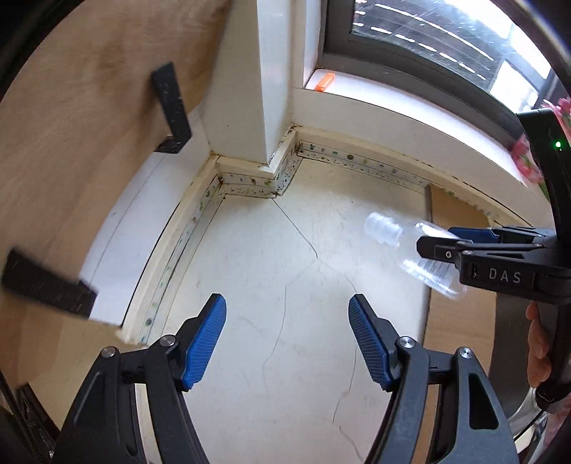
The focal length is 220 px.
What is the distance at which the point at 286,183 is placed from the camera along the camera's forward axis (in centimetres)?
31.6

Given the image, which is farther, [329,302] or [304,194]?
[304,194]

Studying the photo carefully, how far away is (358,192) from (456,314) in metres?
0.232

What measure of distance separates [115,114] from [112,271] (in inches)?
5.94

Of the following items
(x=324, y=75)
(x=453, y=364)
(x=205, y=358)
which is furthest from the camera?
(x=324, y=75)

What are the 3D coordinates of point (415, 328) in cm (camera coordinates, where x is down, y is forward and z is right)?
(10.8, 22.5, 16.3)

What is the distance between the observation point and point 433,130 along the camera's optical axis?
0.239 meters

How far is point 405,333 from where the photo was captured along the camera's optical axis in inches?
8.81

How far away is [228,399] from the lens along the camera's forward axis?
7.61 inches

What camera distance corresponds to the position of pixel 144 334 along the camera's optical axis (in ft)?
0.695

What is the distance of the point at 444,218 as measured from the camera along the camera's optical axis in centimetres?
28.4

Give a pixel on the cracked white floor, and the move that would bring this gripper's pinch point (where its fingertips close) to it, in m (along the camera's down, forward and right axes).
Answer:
(271, 271), offset (0.001, 0.130, -0.015)

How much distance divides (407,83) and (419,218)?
0.244 meters

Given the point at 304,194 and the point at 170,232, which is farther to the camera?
the point at 304,194

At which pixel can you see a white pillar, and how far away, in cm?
(275,89), 21.3 cm

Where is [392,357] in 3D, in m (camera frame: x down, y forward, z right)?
(0.041, 0.064, 0.038)

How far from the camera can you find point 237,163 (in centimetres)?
28.6

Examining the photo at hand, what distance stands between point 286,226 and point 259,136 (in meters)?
0.119

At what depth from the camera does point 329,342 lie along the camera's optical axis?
8.82 inches
